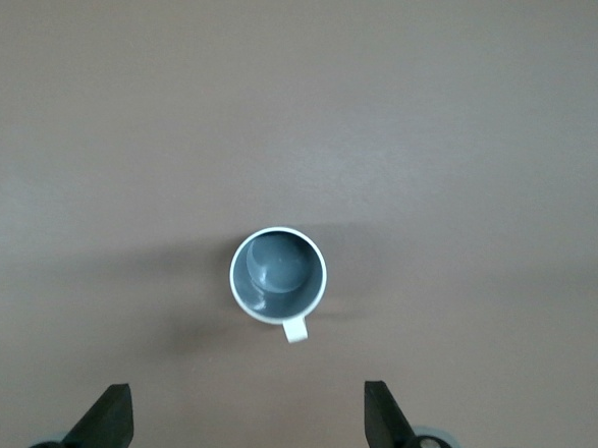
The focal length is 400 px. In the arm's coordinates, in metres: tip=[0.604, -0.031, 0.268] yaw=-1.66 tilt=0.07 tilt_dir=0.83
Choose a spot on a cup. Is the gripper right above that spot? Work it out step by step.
Cup: pixel (277, 274)
Where the gripper would land: (275, 281)
Error right in the image ≈ 0.003 m
Error up in the image ≈ 0.009 m
Image right, in the arm's axes = (cos(yaw), sin(yaw)) = (cos(-1.66), sin(-1.66)) = (-0.089, -0.996)
Image up, in the arm's axes = (-sin(yaw), cos(yaw)) = (0.996, -0.089)
Move = error right · image right + error up · image up = 0.003 · (-0.089, -0.996) + 0.009 · (0.996, -0.089) = (0.009, -0.004) m
Goal = tip + move = (0.604, -0.031) + (0.009, -0.004) = (0.613, -0.035) m
Length of the move = √(0.009² + (-0.004)²) = 0.010 m
Lined up (within 0.02 m)? 0.010 < 0.02, so yes
